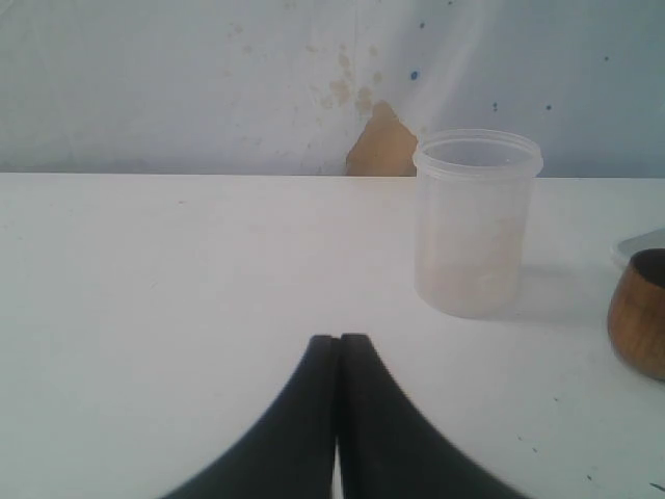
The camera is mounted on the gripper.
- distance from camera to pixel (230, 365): 40.1 centimeters
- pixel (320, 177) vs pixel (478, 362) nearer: pixel (478, 362)
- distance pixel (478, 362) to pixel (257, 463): 36.0 centimeters
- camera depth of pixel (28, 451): 33.5 centimeters
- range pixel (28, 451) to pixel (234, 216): 34.6 centimeters
